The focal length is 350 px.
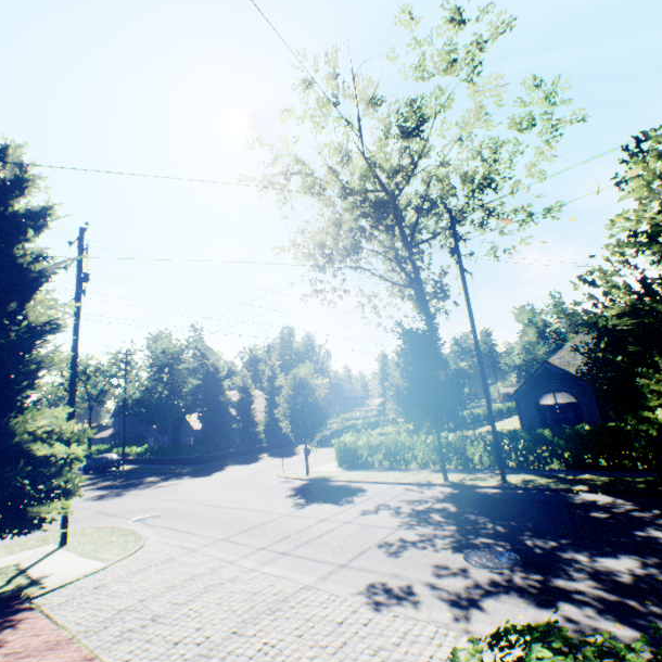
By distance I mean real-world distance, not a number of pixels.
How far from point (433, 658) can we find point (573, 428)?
1334 centimetres

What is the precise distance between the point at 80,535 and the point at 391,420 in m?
54.0

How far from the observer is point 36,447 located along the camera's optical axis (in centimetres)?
887

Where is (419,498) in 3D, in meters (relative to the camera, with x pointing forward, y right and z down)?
(12.97, 3.30, 6.29)

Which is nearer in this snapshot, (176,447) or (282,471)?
(282,471)

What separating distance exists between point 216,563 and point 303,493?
7.50m

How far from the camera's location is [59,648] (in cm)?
575

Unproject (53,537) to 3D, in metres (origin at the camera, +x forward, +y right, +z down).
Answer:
(12.24, -9.97, 7.46)

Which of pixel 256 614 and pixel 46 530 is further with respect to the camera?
pixel 46 530

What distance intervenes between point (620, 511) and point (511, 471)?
237 inches

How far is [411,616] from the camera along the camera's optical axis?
18.8 feet

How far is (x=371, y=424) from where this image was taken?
56.4 m

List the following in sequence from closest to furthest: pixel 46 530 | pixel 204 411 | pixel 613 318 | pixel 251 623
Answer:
1. pixel 613 318
2. pixel 251 623
3. pixel 46 530
4. pixel 204 411

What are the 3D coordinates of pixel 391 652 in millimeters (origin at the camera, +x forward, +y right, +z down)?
(4888, 853, 4574)

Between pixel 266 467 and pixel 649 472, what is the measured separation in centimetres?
2153

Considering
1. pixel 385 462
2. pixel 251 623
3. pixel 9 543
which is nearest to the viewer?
pixel 251 623

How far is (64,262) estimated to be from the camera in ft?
35.5

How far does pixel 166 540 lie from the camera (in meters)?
10.9

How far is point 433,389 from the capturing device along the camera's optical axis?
1555 centimetres

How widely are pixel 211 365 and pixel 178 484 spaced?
1581 cm

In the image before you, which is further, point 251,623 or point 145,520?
point 145,520

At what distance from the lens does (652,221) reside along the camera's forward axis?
13.4 feet

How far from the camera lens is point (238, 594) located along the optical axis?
6.93 metres
